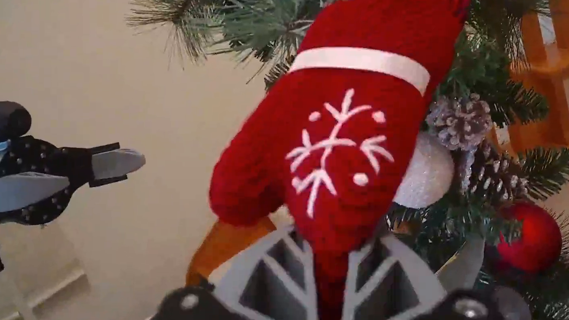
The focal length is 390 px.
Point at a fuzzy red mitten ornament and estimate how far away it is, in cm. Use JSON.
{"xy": [325, 147], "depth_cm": 10.5}
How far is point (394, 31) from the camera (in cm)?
12.7
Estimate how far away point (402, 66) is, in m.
0.121
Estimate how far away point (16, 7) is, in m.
1.240
